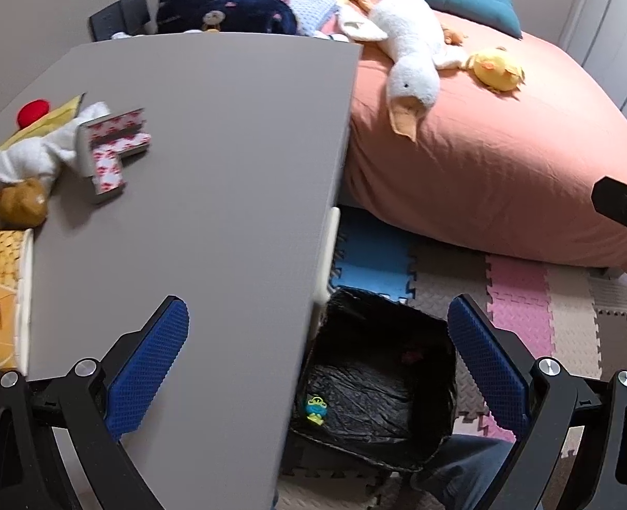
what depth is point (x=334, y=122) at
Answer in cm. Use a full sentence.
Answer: The distance from the camera to point (x=334, y=122) is 24.1 centimeters.
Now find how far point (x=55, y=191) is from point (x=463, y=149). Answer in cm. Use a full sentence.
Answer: The segment joining point (x=463, y=149) and point (x=55, y=191) has a length of 83.8 centimeters.
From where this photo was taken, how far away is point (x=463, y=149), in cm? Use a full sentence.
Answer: The camera is separated from point (x=463, y=149) by 73.3 centimeters.
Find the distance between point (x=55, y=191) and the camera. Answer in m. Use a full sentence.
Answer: Point (x=55, y=191) lies at roughly 0.190 meters from the camera.
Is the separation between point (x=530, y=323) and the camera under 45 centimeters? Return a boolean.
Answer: False
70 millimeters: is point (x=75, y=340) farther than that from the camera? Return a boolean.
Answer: True
